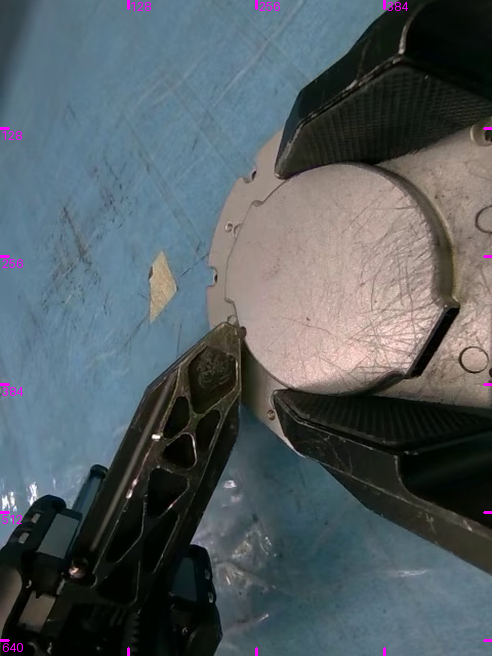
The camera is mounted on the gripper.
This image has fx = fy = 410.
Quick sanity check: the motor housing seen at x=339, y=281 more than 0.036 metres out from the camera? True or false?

true

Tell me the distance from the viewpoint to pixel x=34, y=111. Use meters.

0.301 metres

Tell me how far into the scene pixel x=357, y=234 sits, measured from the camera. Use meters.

0.088 metres

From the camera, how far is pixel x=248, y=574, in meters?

0.169 metres

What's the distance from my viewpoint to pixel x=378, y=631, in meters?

0.133 metres

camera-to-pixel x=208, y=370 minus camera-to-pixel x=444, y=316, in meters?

0.032 metres

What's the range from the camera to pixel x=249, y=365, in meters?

0.112 metres

